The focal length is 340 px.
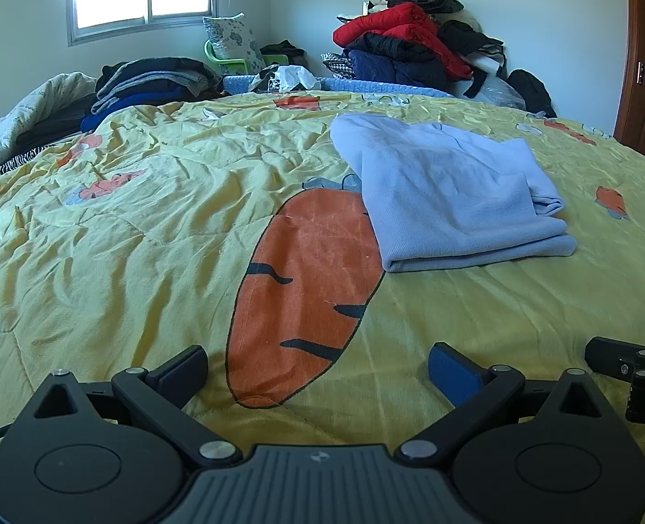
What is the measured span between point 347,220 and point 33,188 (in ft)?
1.325

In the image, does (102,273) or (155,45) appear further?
(155,45)

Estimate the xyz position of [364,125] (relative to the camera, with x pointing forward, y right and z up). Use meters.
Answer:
(0.348, 0.046, 0.147)

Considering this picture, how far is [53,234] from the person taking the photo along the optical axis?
9.17 inches

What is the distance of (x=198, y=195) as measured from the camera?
0.274m

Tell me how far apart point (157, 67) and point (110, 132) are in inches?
10.64

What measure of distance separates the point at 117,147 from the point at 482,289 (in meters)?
0.480

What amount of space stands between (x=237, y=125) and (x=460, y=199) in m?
0.326

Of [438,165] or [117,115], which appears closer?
[438,165]

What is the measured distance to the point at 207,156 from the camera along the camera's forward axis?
0.351 m

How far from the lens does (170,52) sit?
1783 mm

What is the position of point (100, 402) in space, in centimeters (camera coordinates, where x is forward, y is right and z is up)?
(7.6, -6.3, -4.0)

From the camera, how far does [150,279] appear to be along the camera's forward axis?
0.188 metres

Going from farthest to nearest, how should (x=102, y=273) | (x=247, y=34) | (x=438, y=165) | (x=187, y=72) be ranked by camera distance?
(x=247, y=34), (x=187, y=72), (x=438, y=165), (x=102, y=273)

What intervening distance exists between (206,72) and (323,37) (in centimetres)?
197.1

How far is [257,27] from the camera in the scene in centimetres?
226.7

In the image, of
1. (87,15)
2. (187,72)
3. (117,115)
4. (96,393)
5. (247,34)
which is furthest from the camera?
(247,34)

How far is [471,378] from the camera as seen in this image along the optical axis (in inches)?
3.86

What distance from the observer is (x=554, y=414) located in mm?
61

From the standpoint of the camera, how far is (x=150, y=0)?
1.496m

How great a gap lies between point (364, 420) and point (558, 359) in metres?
0.105

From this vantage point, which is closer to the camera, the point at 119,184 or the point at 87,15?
the point at 119,184

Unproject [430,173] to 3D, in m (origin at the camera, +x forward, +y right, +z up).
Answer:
(0.248, 0.082, 0.067)
